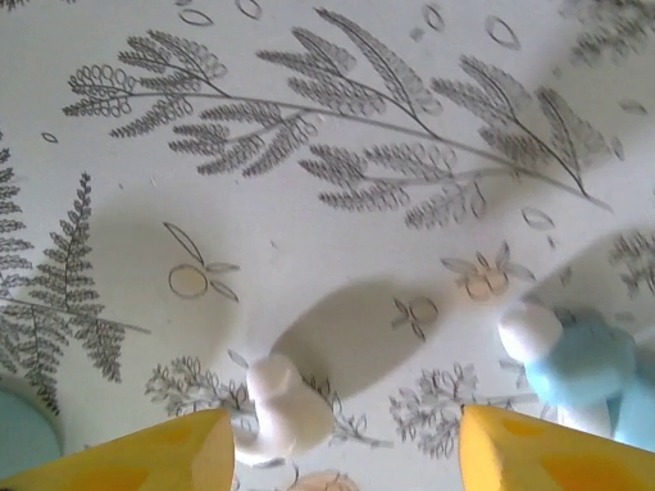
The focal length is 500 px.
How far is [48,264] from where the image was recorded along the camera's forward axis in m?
0.11

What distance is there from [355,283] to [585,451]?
0.05 meters

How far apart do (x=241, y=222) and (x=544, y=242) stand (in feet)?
0.21

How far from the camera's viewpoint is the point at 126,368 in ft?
0.39

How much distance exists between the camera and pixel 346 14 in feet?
0.30

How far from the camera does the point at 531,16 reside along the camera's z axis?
0.297ft

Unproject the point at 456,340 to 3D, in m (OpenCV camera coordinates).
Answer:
(0.029, 0.021, 0.111)

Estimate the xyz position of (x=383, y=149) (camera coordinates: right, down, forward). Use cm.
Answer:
(1.1, -1.9, 10.0)

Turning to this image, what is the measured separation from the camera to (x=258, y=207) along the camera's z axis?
0.10 m

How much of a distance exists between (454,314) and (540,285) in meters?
0.02

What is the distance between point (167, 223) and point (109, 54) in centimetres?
3.5

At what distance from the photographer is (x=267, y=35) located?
9.5 centimetres

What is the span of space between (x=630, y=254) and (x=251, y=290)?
0.266ft

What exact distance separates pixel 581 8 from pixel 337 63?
0.05 metres

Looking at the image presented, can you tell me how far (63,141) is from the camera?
0.10 m

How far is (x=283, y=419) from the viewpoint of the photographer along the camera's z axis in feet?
0.35

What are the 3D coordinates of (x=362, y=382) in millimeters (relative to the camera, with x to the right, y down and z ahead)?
(8, 32, 116)

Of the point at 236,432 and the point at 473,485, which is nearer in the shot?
the point at 473,485

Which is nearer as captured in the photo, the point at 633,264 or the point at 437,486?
the point at 633,264

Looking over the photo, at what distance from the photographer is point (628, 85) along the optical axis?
9.3 cm
